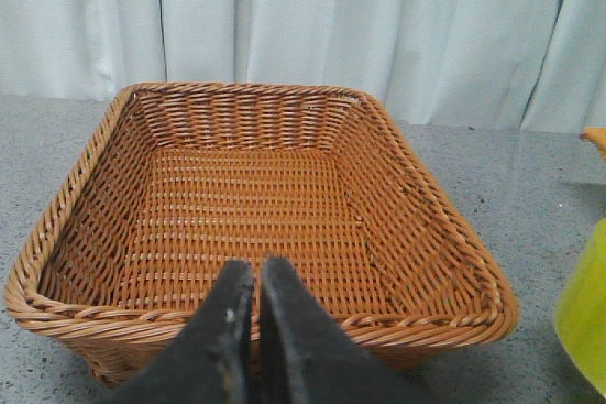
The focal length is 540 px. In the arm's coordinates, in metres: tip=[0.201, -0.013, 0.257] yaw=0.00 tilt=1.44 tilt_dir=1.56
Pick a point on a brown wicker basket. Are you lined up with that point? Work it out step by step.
Brown wicker basket: at (194, 175)
Where the gripper would land, going straight down: below the picture
Error right in the picture ≈ -0.036 m
Error up in the picture ≈ 0.327 m
Picture right, in the arm's axes = (cos(yaw), sin(yaw)) = (cos(0.00), sin(0.00)) = (1.000, 0.000)
Picture up, in the arm's axes = (-sin(yaw), cos(yaw)) = (0.000, 1.000)
Move = error right × picture right + error up × picture up = -0.036 × (1.000, 0.000) + 0.327 × (0.000, 1.000) = (-0.036, 0.327) m
Target = tip + move = (0.201, -0.013) + (-0.036, 0.327) = (0.165, 0.314) m
Length of the move = √((-0.036)² + 0.327²) = 0.329 m
Lined up (within 0.02 m)? 0.329 ≥ 0.02, so no
